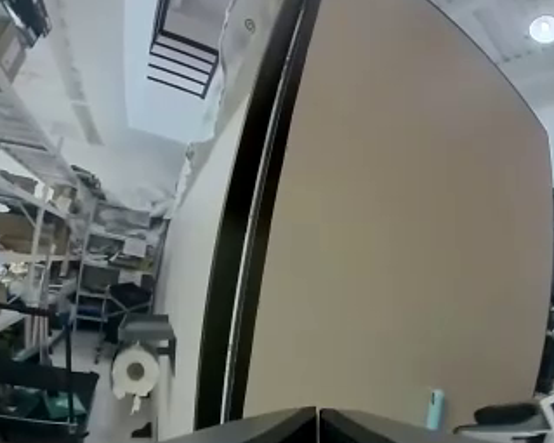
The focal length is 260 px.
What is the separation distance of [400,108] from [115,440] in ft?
7.742

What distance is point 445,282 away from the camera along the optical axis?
0.346 m

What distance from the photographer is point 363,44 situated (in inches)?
14.29

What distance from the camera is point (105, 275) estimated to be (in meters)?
3.117

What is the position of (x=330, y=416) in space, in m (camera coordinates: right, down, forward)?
(0.020, 0.077, 0.085)

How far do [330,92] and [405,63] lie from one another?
182 mm

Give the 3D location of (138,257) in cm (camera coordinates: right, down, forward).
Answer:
(-181.2, 42.0, 328.2)

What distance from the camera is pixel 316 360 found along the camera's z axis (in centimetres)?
26.6

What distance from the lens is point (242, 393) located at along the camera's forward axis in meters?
0.240

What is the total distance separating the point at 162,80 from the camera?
10.449 ft

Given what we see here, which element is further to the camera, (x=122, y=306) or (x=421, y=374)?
(x=122, y=306)

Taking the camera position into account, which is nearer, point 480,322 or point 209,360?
point 209,360

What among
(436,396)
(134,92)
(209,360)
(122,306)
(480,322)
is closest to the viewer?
(209,360)

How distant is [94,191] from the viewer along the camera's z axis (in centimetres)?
317.8

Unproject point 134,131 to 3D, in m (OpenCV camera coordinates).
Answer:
(-1.874, -1.226, 3.365)

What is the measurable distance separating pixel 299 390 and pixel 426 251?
0.259m

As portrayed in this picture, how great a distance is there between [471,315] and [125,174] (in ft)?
12.489

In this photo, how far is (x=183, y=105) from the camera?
3.288 metres

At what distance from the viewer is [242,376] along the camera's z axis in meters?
0.244

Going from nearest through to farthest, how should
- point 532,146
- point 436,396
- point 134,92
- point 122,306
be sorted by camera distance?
point 436,396 → point 532,146 → point 122,306 → point 134,92

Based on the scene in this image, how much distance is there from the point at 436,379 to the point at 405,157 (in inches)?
13.78

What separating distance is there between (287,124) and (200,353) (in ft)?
0.909
